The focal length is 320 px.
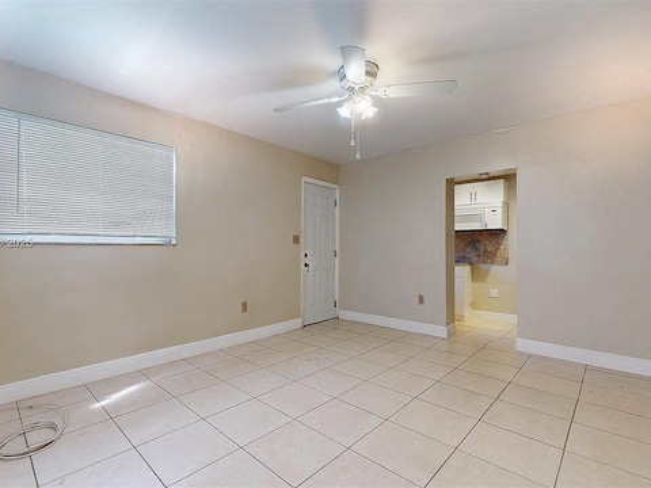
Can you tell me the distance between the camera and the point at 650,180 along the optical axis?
3147 millimetres

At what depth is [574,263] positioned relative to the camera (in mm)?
3469

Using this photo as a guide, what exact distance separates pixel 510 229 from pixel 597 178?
1938 millimetres

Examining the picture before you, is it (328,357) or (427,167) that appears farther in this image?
(427,167)

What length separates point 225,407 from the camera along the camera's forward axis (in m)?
2.22

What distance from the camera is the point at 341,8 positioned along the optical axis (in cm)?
182

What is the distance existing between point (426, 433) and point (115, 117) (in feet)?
11.1

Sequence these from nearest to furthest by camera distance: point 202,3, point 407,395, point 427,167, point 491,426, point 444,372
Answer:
point 202,3, point 491,426, point 407,395, point 444,372, point 427,167

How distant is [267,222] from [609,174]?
3472 mm

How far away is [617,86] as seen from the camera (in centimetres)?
291

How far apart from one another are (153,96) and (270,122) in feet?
3.77

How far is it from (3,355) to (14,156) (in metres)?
1.44

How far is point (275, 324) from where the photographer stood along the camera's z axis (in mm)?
4140

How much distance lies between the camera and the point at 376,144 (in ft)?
13.8

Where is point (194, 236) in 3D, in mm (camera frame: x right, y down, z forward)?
(-1394, -79, 3282)

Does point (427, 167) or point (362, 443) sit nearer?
point (362, 443)

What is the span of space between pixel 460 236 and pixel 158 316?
481 cm

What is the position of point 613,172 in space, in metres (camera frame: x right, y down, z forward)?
(2.63, -0.66, 3.29)

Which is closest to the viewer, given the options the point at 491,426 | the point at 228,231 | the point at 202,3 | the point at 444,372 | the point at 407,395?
the point at 202,3

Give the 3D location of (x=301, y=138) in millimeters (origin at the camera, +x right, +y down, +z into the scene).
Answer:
(-314, -1278, 3926)

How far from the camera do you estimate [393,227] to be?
4.64m

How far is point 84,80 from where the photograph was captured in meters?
2.40

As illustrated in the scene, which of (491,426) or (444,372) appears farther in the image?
(444,372)
